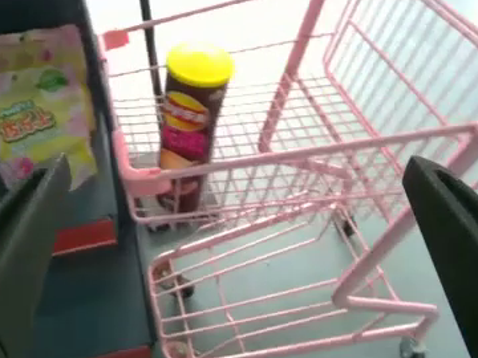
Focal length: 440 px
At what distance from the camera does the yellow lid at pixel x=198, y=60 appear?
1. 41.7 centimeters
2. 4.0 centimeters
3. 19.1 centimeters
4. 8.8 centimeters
1.

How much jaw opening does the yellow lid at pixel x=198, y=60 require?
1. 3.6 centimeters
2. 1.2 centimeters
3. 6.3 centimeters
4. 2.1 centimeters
3.

